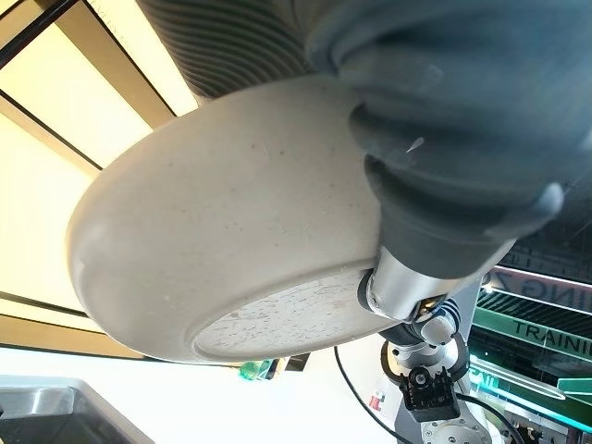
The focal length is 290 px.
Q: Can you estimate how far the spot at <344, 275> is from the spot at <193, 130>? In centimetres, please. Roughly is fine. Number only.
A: 8
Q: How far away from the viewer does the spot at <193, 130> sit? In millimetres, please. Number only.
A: 68
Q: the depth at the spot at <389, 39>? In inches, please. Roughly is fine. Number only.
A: 2
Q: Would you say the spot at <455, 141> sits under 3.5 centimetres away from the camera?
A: No.
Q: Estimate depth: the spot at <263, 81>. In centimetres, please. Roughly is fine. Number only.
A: 6
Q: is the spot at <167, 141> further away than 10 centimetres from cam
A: No.
